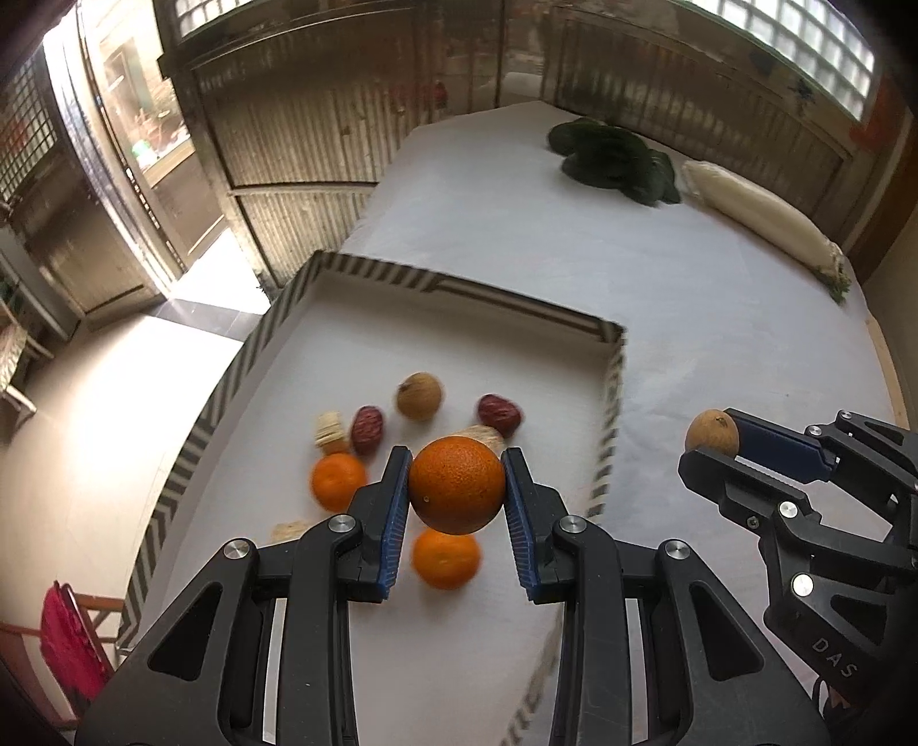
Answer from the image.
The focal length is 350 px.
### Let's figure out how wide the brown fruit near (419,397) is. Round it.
Approximately 3 cm

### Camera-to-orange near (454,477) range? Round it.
Approximately 10 cm

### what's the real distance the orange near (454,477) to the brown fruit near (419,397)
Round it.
Approximately 9 cm

